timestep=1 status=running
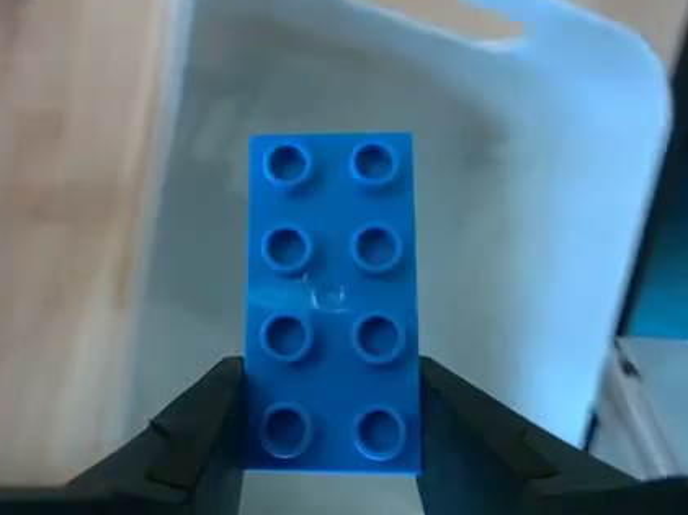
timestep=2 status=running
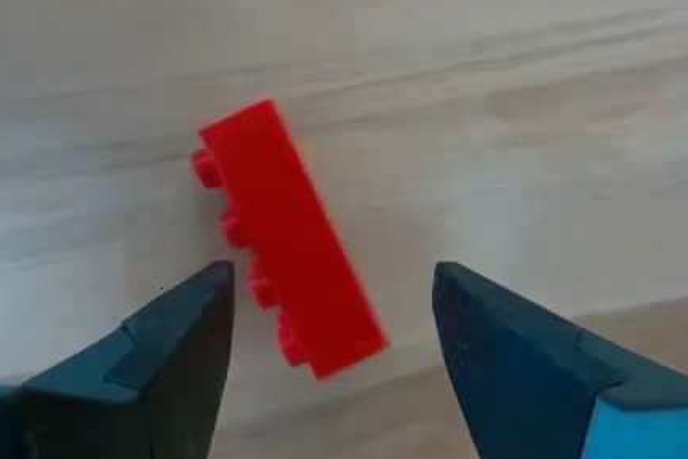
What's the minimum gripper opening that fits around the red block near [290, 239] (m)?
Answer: 0.021
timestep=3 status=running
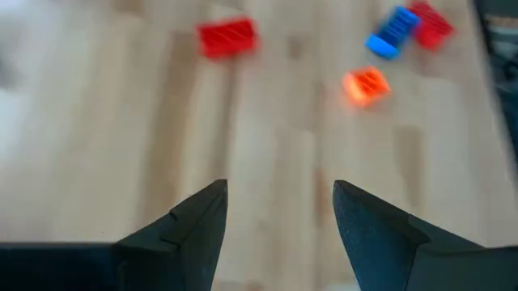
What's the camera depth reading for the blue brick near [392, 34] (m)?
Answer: 0.314
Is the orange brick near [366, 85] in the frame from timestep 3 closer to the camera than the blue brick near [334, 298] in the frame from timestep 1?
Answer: no
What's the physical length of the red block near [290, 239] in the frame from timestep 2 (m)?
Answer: 0.067
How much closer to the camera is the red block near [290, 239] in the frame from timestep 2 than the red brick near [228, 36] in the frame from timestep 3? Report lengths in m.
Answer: 0.172
